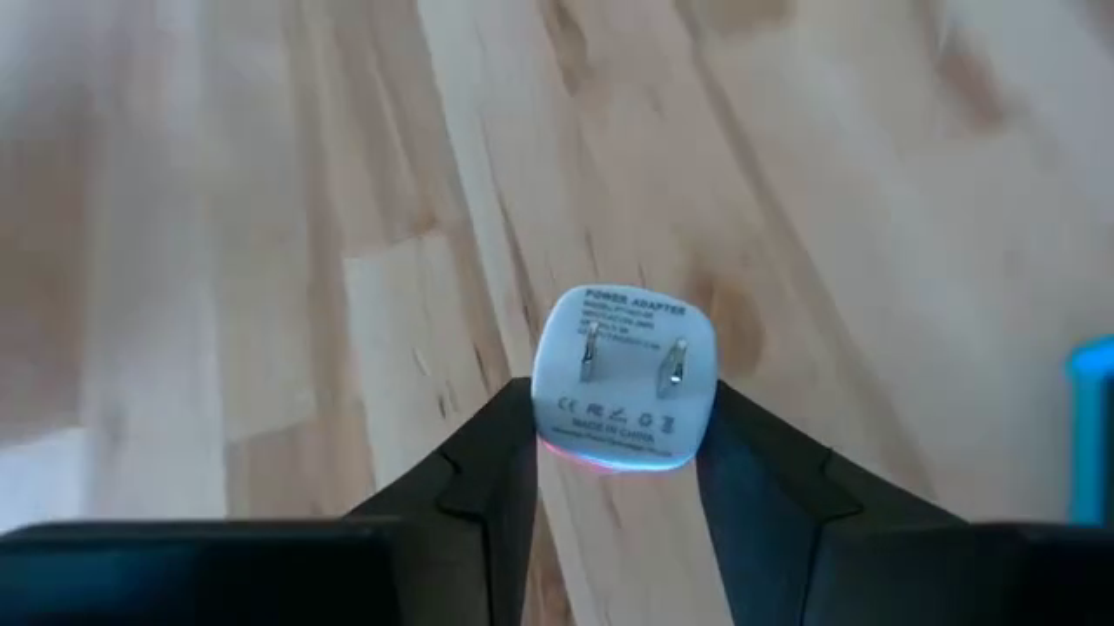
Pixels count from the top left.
Q1. Give me the width of the adapter seen at x=625, y=378, please. Round it.
A1. 3 cm.

Q2. How far from the camera would you say the adapter seen at x=625, y=378 is? Round it.
A2. 9 cm.

